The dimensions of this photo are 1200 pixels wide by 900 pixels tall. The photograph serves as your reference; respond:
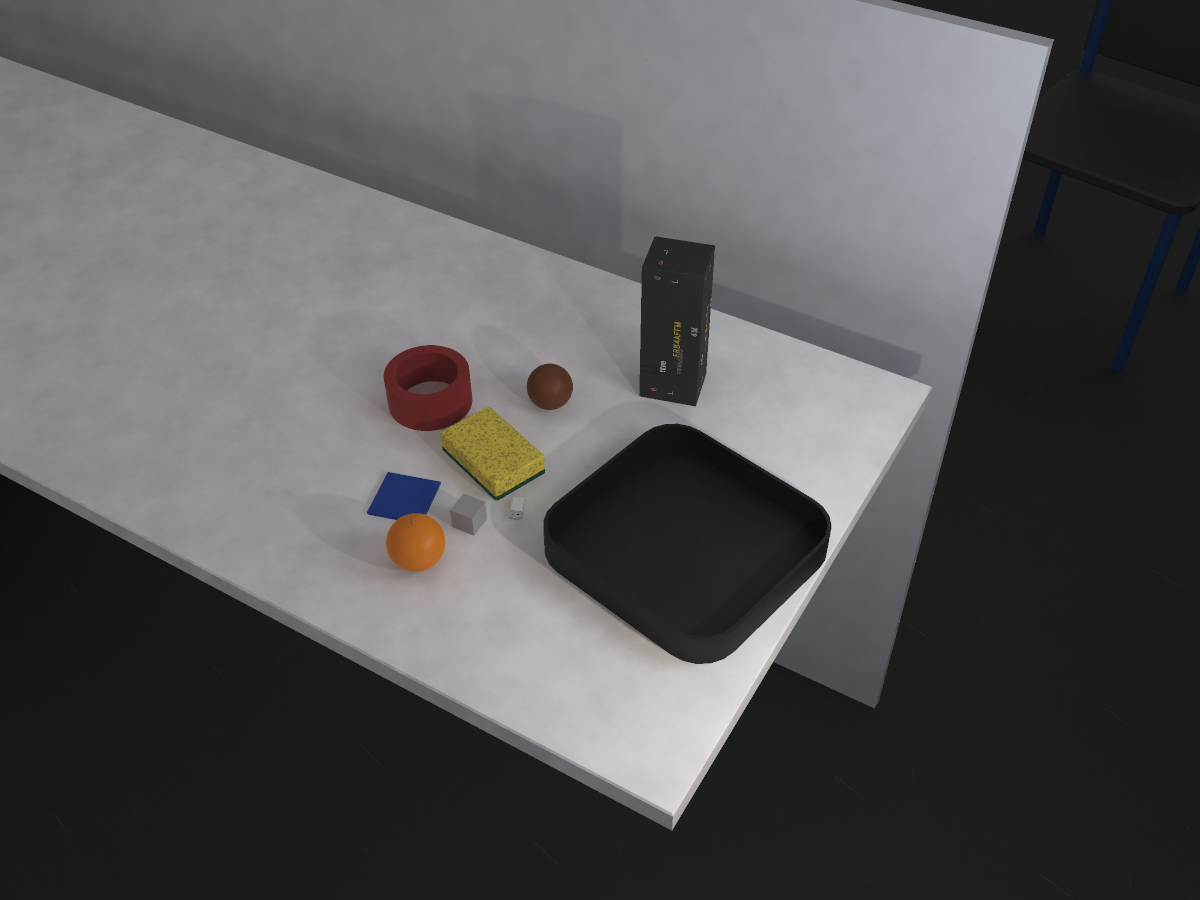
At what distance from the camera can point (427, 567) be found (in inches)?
53.12

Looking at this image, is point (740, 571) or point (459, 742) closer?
point (740, 571)

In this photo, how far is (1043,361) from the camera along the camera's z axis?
2.933m

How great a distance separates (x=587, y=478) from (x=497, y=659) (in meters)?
0.239

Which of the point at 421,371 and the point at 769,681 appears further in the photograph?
the point at 769,681

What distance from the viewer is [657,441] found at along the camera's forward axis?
4.861ft

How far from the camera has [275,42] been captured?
1.995m

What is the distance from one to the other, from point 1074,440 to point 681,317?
1.603 metres

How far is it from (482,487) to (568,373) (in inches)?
7.31

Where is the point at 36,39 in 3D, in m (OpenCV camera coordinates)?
(-1.044, -0.760, 2.327)

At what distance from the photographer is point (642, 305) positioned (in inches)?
57.56

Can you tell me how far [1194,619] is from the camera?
2403mm

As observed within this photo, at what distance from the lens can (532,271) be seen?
5.735ft

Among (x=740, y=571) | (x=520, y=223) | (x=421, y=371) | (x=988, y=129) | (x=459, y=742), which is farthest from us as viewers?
(x=459, y=742)

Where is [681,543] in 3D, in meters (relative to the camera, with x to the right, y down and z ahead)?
(0.090, 0.104, 1.391)

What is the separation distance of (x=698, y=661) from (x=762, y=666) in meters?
0.066

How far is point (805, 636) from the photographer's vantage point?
2242 millimetres
